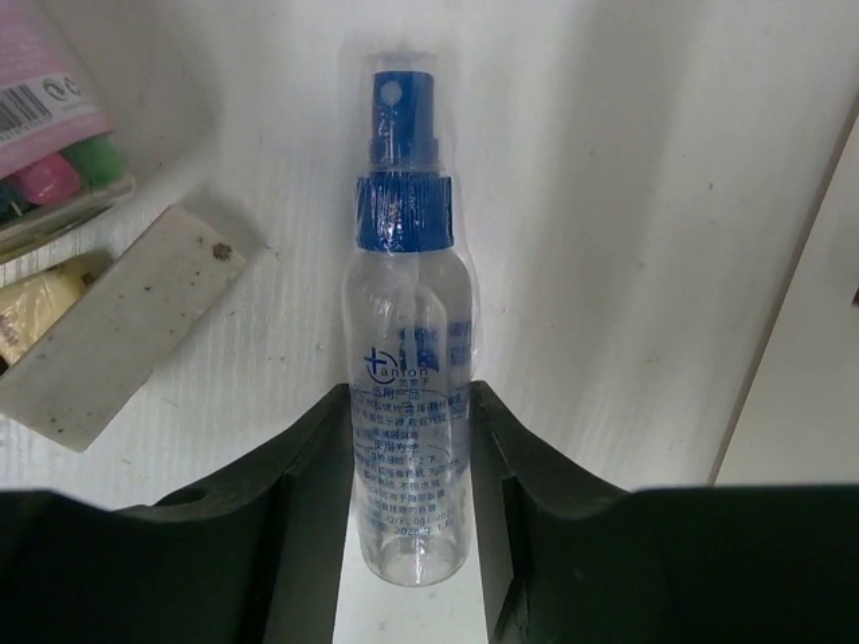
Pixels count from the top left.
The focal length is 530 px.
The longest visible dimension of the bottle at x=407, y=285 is 12.6 centimeters.
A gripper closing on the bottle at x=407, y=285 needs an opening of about 3.0 centimeters.
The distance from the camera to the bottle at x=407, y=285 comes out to 11.9 centimeters.
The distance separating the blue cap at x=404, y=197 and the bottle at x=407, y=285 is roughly 1.9 centimeters.
